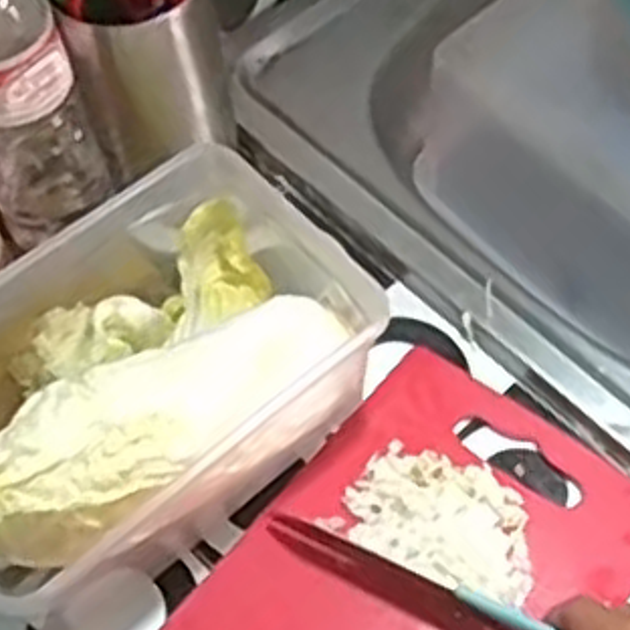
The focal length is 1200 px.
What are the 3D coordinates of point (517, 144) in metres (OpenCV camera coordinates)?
(0.124, -0.103, 0.730)

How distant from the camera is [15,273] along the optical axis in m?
0.688

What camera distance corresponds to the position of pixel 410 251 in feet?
2.358

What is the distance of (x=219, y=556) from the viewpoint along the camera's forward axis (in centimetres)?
64.0

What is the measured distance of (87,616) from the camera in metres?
0.605

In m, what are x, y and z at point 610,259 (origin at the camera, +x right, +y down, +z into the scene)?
(0.186, -0.035, 0.744)

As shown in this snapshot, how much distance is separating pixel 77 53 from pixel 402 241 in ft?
0.681

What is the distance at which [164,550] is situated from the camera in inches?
25.15

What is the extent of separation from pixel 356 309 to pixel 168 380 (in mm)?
116

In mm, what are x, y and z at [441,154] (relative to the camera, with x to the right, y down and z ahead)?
(86, -107, 812)

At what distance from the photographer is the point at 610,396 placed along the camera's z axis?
64.4 centimetres

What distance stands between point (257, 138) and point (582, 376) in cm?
26.0

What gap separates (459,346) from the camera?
696 millimetres

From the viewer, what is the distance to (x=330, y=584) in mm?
610

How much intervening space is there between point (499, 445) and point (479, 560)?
0.078 metres

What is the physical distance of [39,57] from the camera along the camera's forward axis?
61.5 centimetres

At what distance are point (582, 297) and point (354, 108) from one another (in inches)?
7.62
